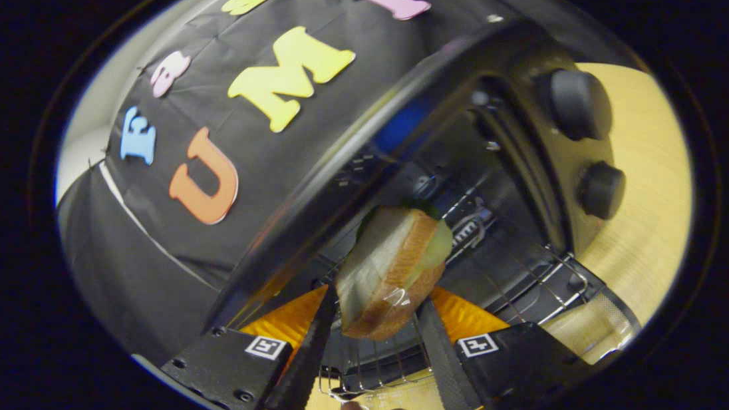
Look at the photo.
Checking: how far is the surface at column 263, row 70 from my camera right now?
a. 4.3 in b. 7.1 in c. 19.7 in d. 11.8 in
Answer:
c
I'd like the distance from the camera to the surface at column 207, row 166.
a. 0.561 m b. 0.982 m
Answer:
a
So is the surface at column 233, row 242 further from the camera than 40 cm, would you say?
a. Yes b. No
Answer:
a
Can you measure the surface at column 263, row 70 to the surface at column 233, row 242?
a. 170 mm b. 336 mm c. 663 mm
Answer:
c
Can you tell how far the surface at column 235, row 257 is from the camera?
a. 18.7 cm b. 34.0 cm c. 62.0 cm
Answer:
c
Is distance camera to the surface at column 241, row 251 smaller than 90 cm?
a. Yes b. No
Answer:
a
